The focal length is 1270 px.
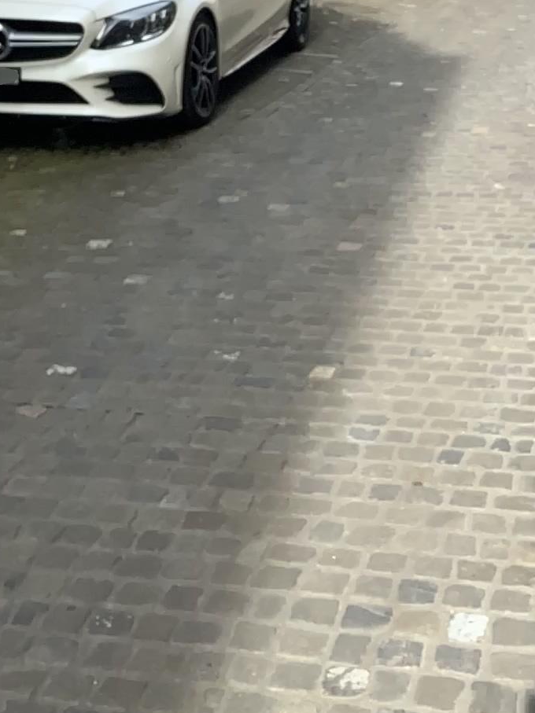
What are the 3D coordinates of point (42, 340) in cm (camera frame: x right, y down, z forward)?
(-72, -5, 415)

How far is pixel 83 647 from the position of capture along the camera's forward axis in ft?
8.58

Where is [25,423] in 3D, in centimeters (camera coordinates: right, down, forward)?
(-66, 18, 359)

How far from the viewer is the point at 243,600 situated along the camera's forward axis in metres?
2.74

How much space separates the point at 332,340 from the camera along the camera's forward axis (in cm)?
403

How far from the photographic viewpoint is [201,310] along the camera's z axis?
4319 mm

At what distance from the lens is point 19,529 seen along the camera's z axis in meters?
3.06

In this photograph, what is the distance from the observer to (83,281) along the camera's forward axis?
4.63 m

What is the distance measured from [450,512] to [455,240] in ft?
6.41

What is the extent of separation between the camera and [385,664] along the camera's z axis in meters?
2.51

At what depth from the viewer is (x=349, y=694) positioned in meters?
2.43

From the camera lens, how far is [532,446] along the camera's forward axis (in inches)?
130

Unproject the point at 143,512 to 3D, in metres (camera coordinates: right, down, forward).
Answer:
(-0.29, 0.37, 3.11)
